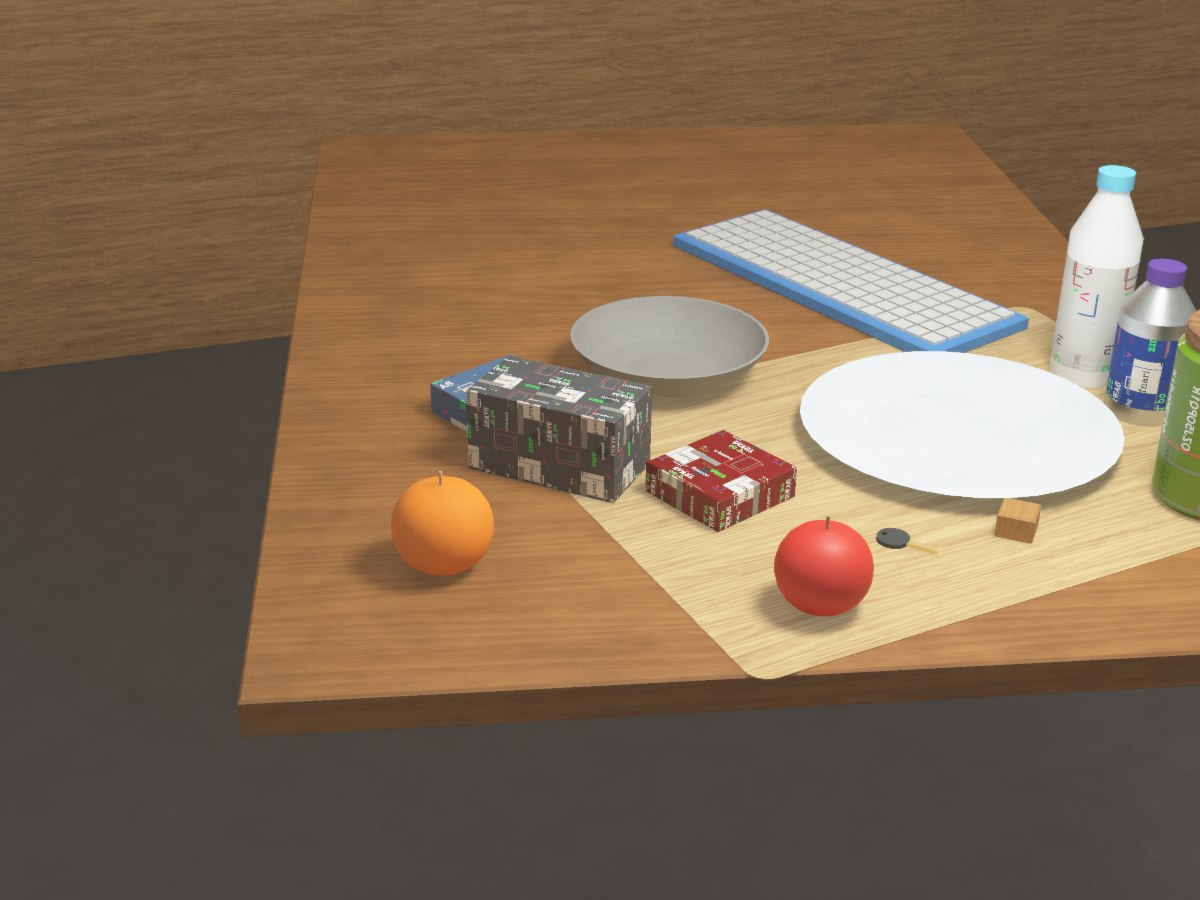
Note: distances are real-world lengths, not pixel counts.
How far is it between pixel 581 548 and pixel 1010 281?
2.179ft

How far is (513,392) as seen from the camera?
1273 millimetres

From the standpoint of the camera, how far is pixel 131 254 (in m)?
3.355

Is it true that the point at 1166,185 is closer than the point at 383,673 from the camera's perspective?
No

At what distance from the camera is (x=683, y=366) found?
1469 mm

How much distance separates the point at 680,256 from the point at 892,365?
33.5 centimetres

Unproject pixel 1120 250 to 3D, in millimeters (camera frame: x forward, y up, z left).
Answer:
(1390, 166, -434)

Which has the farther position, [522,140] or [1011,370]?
[522,140]

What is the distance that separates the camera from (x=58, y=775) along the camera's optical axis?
2274mm

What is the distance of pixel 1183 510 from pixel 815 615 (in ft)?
1.070

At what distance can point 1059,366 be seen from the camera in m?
1.459

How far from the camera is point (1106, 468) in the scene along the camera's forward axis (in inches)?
50.61

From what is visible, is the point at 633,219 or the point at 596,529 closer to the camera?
the point at 596,529

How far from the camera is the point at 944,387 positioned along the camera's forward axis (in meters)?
1.434

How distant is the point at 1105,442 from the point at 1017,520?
0.529 ft

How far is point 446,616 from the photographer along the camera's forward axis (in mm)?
1130

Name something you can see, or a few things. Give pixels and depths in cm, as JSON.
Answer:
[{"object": "plate", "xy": [962, 424], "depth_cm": 137.8}]

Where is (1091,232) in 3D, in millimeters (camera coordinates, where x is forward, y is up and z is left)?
(1396, 182, -412)
